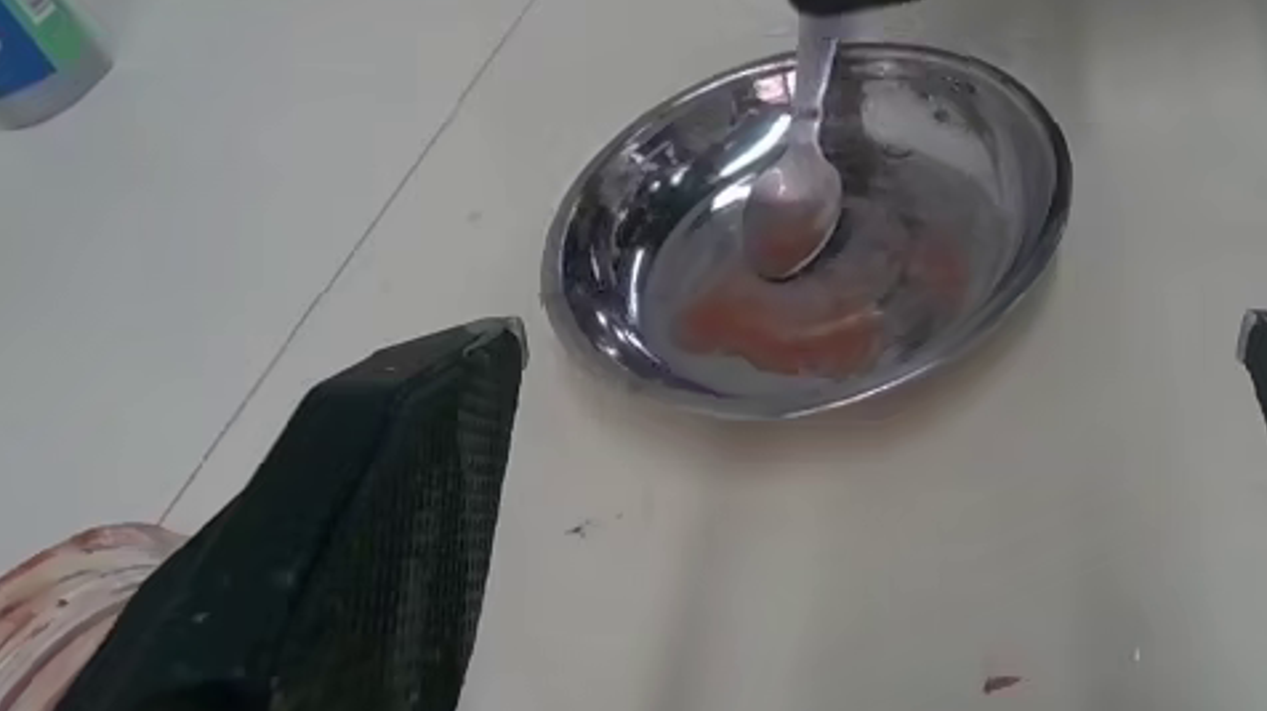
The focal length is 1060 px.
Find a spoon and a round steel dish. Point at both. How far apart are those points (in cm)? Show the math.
Spoon: at (789, 217), depth: about 30.2 cm
Round steel dish: at (948, 155), depth: about 29.7 cm
Difference in the image plane: about 4.8 cm
Depth difference = 30.2 - 29.7 = 0.5 cm
Distance = sqrt(difference in the image plane^2 + depth difference^2) = sqrt(4.8^2 + 0.5^2) = 4.8 cm
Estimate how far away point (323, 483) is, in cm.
6.6
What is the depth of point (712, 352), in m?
0.276
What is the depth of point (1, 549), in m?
0.290
